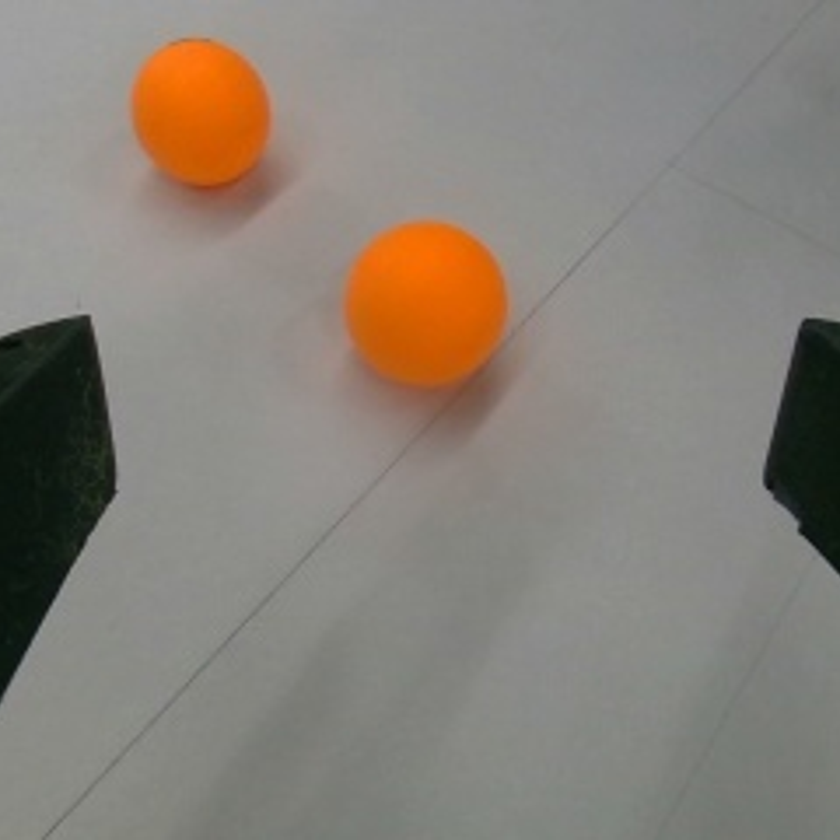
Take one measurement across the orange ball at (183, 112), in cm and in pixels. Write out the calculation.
Physical span ≈ 3.7 cm
Opposite edges: (134, 112), (267, 112)
Span in pixels = 267 − 134 = 133 px
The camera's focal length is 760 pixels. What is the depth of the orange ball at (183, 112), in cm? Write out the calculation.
Distance = focal length × physical span ÷ span in pixels = 760 × 3.7 ÷ 133 = 21.1 cm
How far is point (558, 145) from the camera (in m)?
0.250
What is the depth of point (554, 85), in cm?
26.6
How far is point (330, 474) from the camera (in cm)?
18.7
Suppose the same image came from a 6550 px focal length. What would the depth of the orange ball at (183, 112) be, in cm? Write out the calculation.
Distance = focal length × physical span ÷ span in pixels = 6550 × 3.7 ÷ 133 = 182.2 cm
